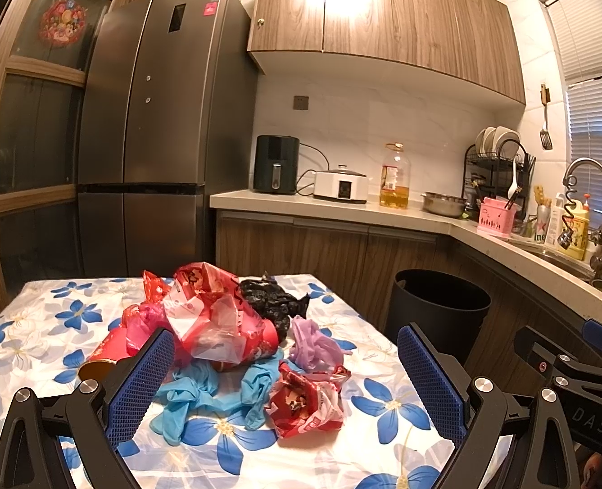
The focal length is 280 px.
What distance is point (x=242, y=447) from the camera at?
1. 21.3 centimetres 2. 10.5 centimetres 3. 5.2 centimetres
1
camera to the small red printed wrapper near (x=305, y=405) distance pls
1. 14.7 centimetres 2. 24.4 centimetres
2
How far is the dark steel-grey fridge near (x=159, y=147) beyond the red-and-white printed plastic bag near (x=213, y=313) as seen from the camera?
1. 36.7 centimetres 2. 59.8 centimetres 3. 22.5 centimetres
2
Is point (x=56, y=246) farther from the camera than the tablecloth near (x=245, y=475), or is it the other way around?
1. the tablecloth near (x=245, y=475) 2. point (x=56, y=246)
2
